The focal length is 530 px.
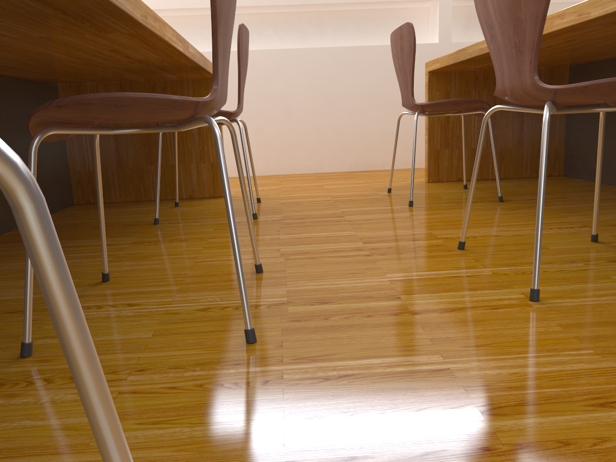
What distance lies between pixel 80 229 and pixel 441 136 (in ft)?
5.82

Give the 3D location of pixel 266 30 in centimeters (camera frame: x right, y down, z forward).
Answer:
(-27, -133, 354)

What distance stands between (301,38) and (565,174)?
1.87m

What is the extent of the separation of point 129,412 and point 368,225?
3.90ft

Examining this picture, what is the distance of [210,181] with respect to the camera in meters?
2.56

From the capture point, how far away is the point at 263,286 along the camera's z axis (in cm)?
116

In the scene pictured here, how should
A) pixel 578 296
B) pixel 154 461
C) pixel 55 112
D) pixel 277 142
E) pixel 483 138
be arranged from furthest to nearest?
pixel 277 142 > pixel 483 138 > pixel 578 296 > pixel 55 112 > pixel 154 461

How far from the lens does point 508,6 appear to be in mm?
1061

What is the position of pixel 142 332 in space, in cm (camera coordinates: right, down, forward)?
(-29, 18, 93)

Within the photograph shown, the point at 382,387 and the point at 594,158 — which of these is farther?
the point at 594,158

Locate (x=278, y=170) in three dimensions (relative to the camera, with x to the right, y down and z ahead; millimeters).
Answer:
(-192, -399, 3519)

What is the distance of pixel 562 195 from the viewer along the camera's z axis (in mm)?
2201

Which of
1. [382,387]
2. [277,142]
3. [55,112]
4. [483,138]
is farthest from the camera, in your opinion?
[277,142]

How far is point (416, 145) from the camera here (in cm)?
354

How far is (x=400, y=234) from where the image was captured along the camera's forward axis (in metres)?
1.61

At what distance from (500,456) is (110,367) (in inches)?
21.9

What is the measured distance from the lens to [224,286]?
1.17 metres

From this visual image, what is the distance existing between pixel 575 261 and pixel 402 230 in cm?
54

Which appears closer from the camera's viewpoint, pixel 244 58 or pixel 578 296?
pixel 578 296

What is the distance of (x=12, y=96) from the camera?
2007 mm

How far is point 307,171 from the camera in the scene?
3531mm

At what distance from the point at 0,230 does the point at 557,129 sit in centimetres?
259
